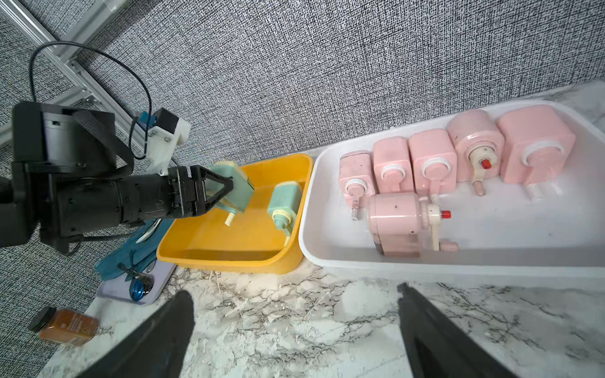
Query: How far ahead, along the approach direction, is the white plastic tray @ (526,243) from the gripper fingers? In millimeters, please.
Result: 140 millimeters from the fingertips.
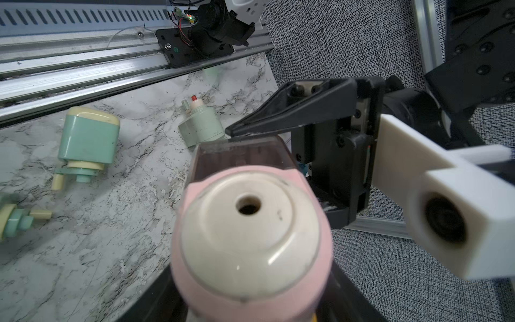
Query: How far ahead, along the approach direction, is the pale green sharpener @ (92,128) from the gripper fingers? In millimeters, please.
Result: 153 millimeters from the fingertips.
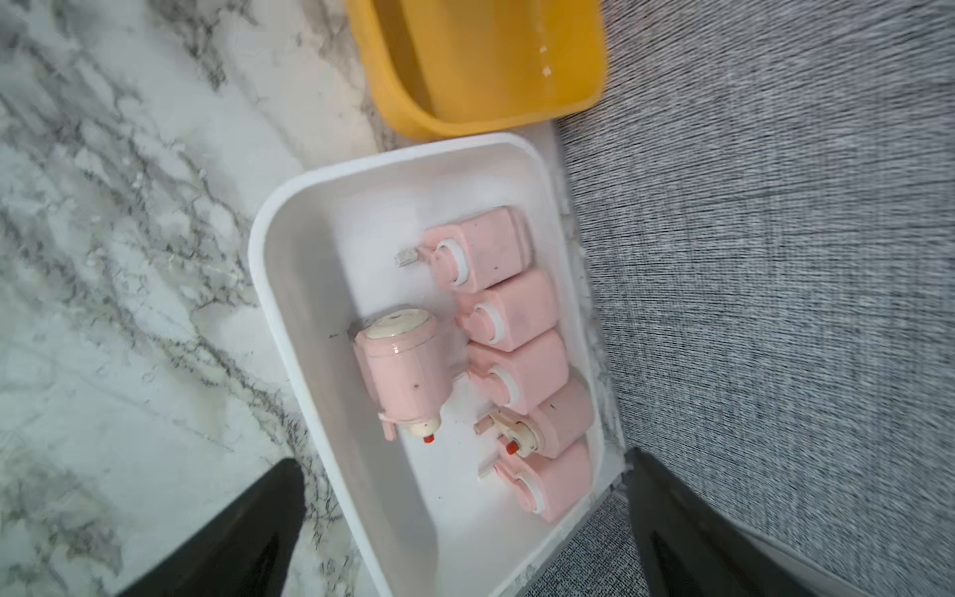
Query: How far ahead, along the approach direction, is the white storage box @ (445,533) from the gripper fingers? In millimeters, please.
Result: 141 millimeters from the fingertips.
